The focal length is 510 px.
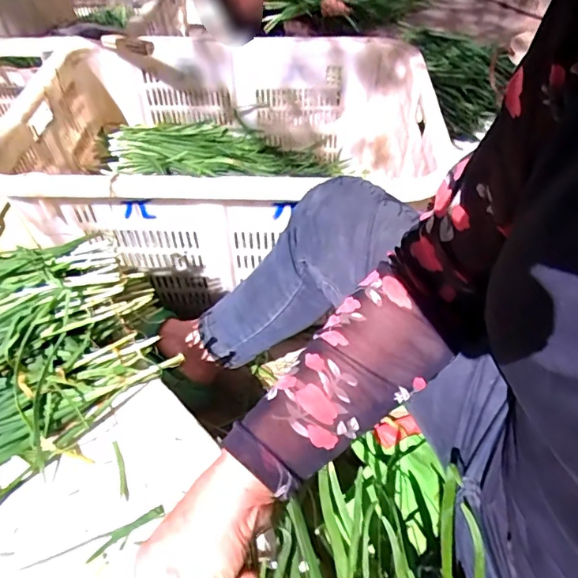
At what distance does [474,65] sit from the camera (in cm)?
145.0

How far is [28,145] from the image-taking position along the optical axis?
2.574 ft

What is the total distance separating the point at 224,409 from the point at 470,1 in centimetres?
224.5

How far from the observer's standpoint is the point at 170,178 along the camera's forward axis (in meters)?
0.663

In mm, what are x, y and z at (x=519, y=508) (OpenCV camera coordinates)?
(135, 128, 296)

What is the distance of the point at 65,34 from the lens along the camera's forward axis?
924 millimetres

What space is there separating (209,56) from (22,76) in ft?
1.196

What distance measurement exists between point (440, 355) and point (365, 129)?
0.830m

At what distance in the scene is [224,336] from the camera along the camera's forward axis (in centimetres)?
73.3

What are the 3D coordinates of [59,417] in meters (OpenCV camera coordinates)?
(-0.253, 0.142, 0.560)

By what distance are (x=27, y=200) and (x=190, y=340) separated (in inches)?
11.82

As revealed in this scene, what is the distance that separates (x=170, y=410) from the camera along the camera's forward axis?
599 mm

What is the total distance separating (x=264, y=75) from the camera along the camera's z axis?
100.3 centimetres

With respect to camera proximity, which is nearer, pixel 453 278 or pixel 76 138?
pixel 453 278

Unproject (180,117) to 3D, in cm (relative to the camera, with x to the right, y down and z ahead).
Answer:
(-22.9, -36.3, 107.2)

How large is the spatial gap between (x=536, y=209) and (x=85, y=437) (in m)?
0.517

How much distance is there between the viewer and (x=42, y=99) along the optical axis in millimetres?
839

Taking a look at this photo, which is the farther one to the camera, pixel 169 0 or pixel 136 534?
pixel 169 0

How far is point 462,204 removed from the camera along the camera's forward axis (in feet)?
0.991

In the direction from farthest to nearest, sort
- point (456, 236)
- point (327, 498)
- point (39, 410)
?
point (39, 410)
point (327, 498)
point (456, 236)

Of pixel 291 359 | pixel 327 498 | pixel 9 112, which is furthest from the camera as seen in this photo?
pixel 9 112

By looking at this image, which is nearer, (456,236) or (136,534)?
(456,236)

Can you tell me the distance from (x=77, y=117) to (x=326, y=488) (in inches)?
33.54
